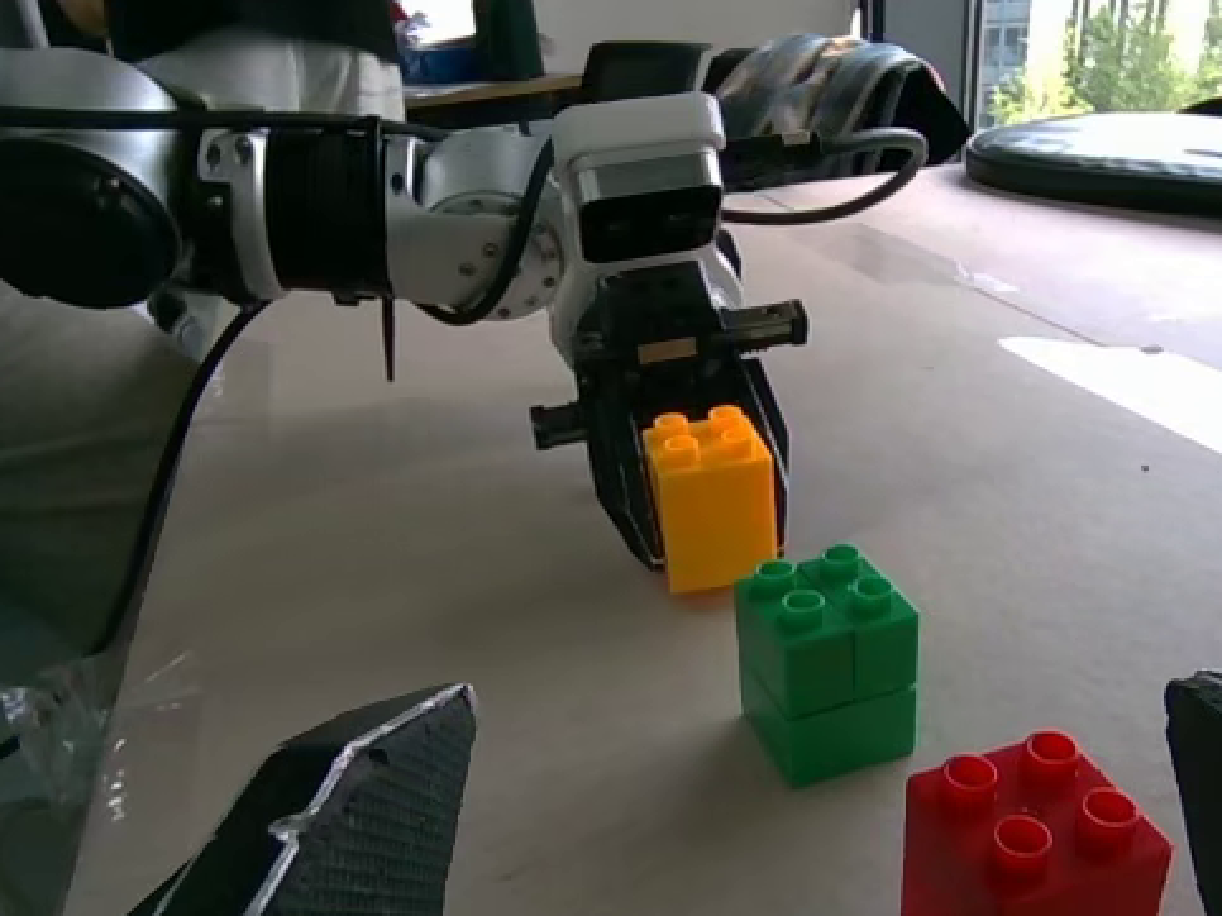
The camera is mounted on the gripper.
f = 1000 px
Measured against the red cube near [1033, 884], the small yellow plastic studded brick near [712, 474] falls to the left in the image.
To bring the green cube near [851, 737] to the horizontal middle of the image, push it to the left.
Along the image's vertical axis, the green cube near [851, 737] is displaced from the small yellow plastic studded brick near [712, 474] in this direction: down.
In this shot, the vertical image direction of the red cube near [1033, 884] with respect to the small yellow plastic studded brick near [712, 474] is down.
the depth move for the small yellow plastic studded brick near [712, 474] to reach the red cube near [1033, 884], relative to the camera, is closer
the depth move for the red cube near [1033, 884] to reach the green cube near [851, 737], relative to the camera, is farther
